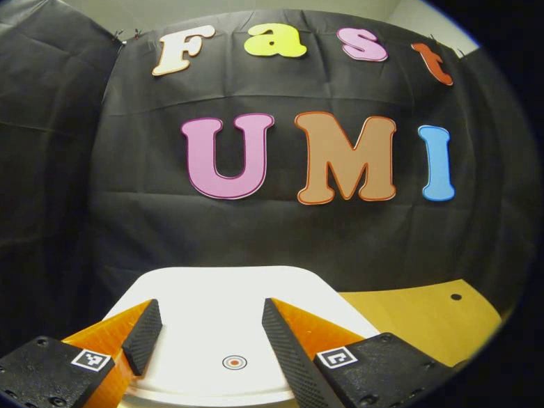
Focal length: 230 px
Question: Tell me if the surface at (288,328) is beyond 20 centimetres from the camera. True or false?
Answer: false

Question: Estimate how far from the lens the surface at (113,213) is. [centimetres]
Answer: 67.2

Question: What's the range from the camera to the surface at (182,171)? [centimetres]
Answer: 65.8

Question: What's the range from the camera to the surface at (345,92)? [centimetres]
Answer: 58.7

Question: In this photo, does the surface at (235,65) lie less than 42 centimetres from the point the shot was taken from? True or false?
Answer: false

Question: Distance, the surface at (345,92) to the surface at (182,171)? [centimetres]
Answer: 60.5

